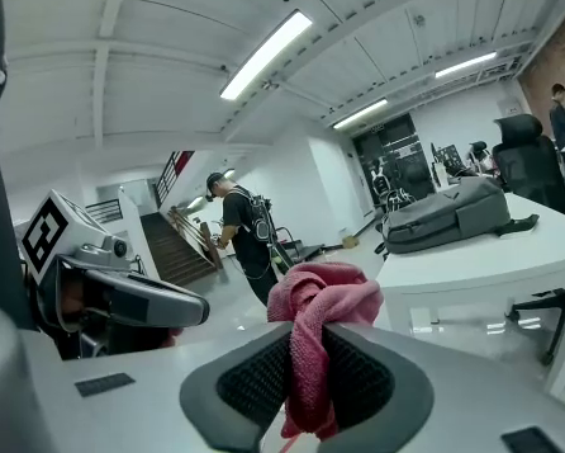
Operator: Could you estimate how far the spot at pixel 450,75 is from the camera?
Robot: Roughly 2.44 meters.
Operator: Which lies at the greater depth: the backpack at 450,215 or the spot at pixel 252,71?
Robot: The spot at pixel 252,71.
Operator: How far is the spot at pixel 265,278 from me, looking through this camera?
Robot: Roughly 1.52 meters.
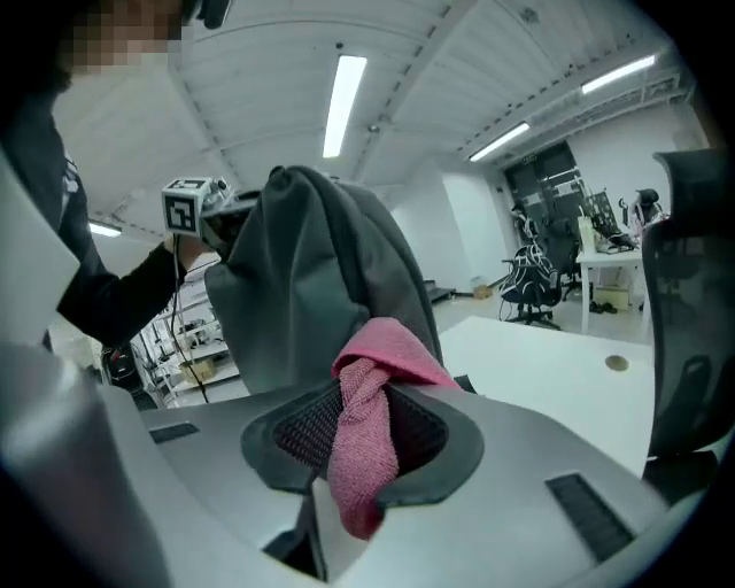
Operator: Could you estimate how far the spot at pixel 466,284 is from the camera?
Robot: Roughly 3.10 meters.
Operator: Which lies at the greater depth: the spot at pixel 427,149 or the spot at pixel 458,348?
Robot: The spot at pixel 427,149.
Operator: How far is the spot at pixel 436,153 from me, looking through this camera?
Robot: Roughly 2.74 meters.
